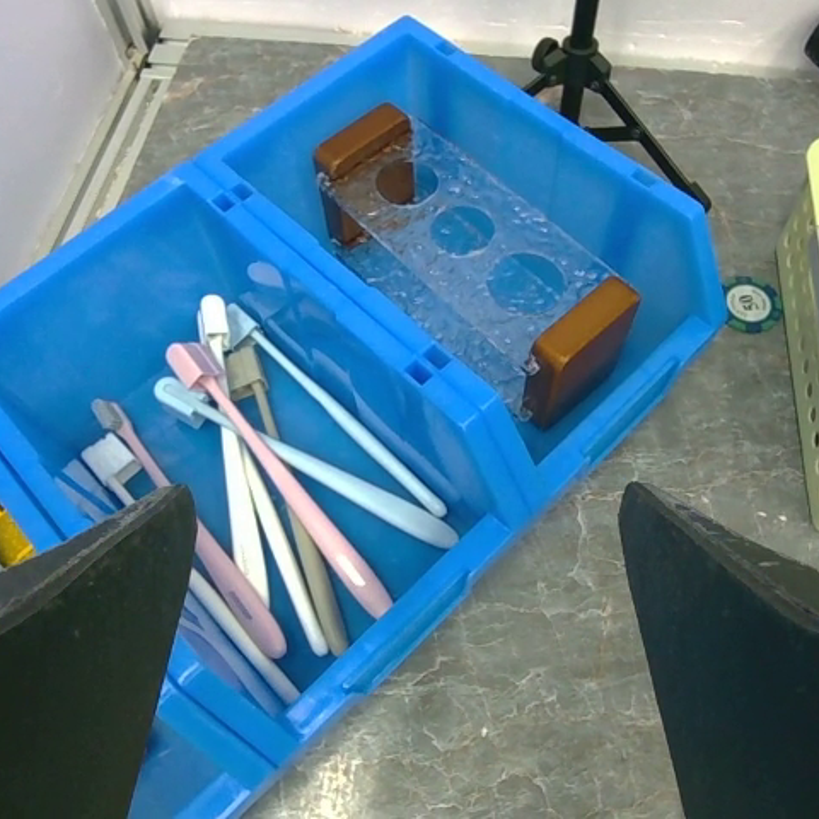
Tell me the distance from the viewpoint to the blue divided bin located at (637, 222). -> 36.5 centimeters.
Estimate how far from the lens the pink toothbrush located at (190, 359) is. -> 38.7 centimeters.
length the blue divided bin located at (637, 222) please -> 24.9 centimeters.
